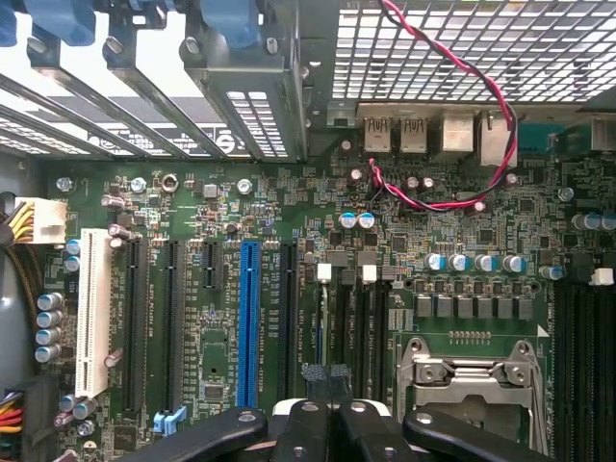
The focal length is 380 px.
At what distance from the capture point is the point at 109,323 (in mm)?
205

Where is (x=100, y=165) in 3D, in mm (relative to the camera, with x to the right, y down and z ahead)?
(-115, -39, 209)

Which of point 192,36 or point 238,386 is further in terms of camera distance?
point 238,386

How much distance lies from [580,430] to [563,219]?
0.110 meters

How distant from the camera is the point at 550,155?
20.2 cm

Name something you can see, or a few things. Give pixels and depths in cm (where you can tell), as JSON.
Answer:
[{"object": "processor socket", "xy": [472, 385], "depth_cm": 19.2}, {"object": "red-black wire", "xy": [452, 205]}]

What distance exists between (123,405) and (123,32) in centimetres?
17.9

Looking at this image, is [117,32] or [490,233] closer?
[117,32]

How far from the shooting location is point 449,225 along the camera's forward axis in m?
0.203

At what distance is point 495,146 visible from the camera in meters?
0.174

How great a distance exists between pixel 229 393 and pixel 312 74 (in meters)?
0.164

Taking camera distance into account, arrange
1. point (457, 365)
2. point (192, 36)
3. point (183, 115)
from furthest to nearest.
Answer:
point (457, 365), point (183, 115), point (192, 36)

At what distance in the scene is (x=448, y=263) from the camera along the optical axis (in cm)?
20.1

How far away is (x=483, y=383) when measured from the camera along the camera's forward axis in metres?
0.192

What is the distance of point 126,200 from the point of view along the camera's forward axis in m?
0.208

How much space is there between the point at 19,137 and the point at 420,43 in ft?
0.562

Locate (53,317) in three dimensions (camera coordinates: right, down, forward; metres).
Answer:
(-0.136, 0.044, 0.200)

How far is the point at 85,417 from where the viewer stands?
20.4 cm
